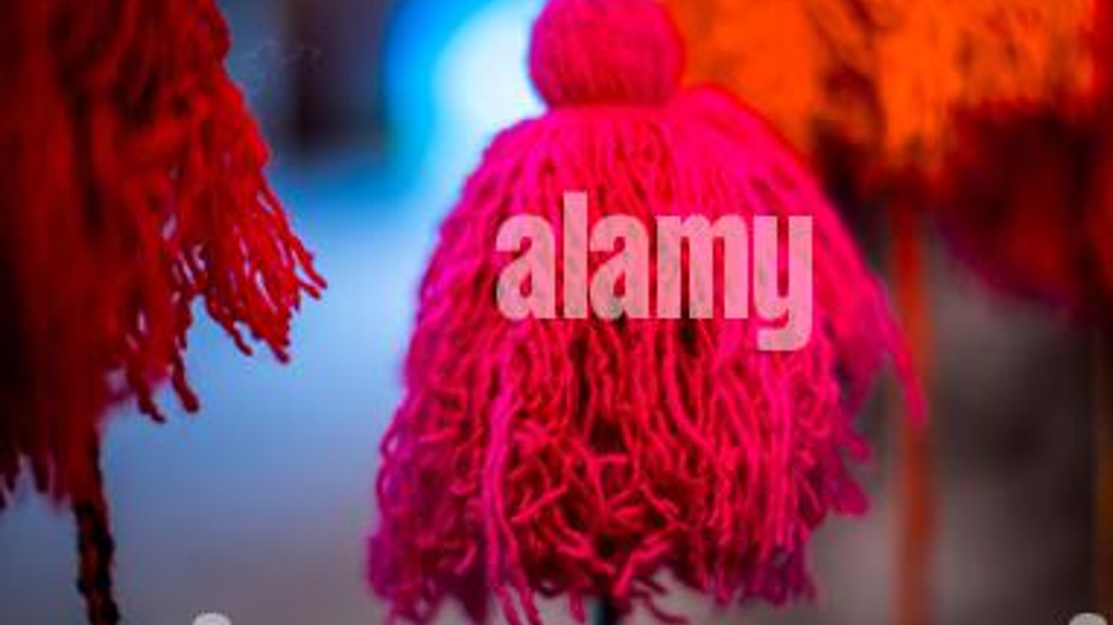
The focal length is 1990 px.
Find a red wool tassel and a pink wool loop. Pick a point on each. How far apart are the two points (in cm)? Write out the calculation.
Red wool tassel: pixel (623, 386), depth ≈ 33.4 cm
Pink wool loop: pixel (606, 48), depth ≈ 34.1 cm
Gap in the image plane ≈ 5.8 cm
Depth gap = 34.1 - 33.4 = 0.7 cm
Straight-line distance = √(gap in the image plane² + depth gap²) = √(5.8² + 0.7²) = 5.8 cm
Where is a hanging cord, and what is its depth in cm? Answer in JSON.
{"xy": [912, 480], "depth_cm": 47.9}
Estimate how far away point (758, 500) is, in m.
0.34
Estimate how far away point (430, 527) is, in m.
0.35
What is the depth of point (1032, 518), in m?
0.61
